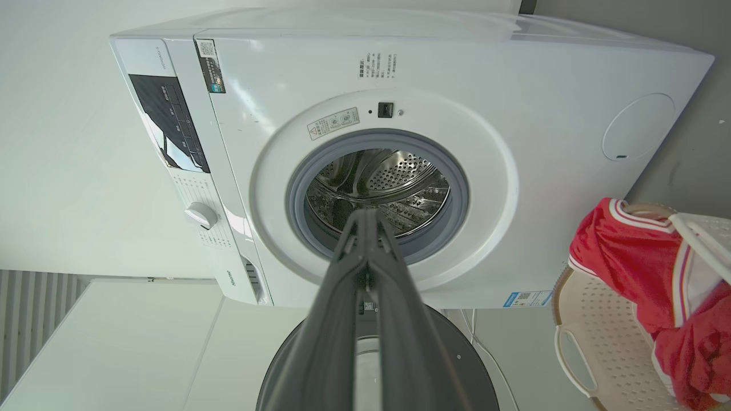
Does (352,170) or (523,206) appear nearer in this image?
(523,206)

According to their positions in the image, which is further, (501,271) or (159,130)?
(501,271)

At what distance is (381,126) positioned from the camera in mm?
435

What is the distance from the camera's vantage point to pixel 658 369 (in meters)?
0.419

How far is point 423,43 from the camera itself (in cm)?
34.6

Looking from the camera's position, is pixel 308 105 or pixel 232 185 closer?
pixel 308 105

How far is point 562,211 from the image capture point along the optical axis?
1.704ft

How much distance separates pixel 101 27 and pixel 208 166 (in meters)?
0.674

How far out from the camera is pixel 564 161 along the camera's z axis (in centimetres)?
45.3

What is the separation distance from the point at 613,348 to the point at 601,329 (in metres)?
0.035

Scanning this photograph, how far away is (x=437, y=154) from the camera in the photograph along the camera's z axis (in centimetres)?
46.3

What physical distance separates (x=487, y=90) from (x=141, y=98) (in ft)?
1.620

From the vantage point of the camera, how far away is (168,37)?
0.349 m

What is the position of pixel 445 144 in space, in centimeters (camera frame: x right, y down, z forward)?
(13.3, -9.4, 45.4)

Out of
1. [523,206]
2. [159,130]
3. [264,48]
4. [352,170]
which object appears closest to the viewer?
[264,48]

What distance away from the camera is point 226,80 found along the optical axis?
376 millimetres

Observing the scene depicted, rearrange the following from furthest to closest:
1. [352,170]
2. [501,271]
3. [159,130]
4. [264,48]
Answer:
[352,170] → [501,271] → [159,130] → [264,48]

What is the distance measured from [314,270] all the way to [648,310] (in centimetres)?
58.9

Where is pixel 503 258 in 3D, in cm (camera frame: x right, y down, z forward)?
(30.0, 12.1, 60.1)

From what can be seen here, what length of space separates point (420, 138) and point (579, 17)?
1.855ft

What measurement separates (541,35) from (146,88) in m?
0.541

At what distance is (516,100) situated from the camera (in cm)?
39.0

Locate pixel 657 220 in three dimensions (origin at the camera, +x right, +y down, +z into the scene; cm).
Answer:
(39.0, 2.4, 35.8)
